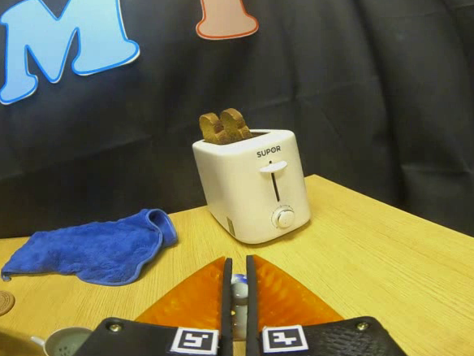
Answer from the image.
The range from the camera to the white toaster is 32.2 cm.
